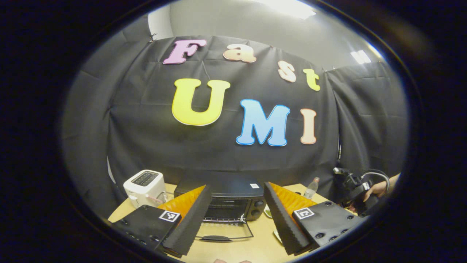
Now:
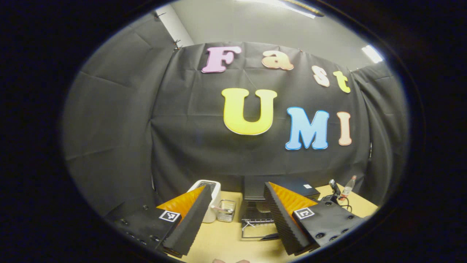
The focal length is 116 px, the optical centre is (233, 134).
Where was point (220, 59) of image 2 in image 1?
[183, 51]
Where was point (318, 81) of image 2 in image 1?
[282, 76]
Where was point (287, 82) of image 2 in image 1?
[246, 75]
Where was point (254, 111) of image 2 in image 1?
[203, 101]
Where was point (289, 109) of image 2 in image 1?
[242, 101]
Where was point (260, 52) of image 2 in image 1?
[225, 45]
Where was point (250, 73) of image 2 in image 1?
[207, 64]
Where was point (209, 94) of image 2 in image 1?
[164, 84]
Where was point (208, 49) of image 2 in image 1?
[176, 42]
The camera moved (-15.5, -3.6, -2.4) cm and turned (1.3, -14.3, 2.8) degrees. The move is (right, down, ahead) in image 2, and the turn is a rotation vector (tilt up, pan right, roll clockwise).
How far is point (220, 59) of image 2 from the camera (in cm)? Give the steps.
In image 1: (183, 51)
Lens distortion: too large to triangulate
Depth by eye ≈ 75.7 cm
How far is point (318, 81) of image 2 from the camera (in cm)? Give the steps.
In image 1: (282, 76)
Lens distortion: too large to triangulate
Depth by eye ≈ 67.6 cm
